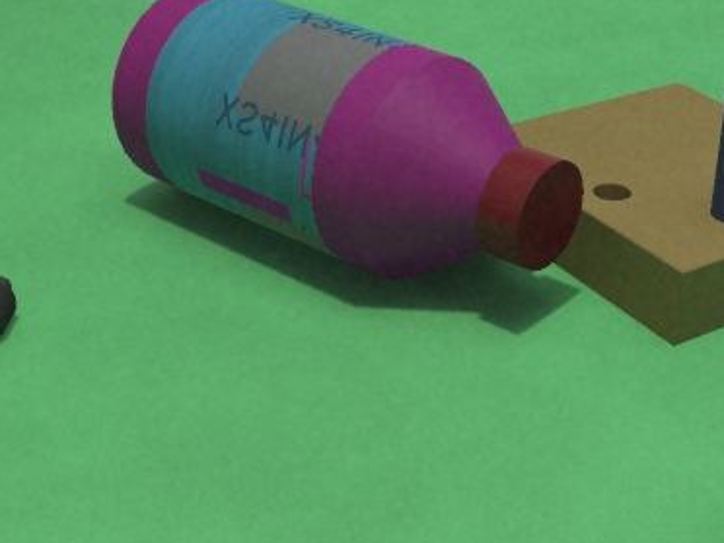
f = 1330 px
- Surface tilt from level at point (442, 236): 71 degrees
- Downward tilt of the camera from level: 30 degrees
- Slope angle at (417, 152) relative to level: 58 degrees
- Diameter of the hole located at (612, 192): 1.1 cm
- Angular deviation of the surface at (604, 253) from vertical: 0 degrees
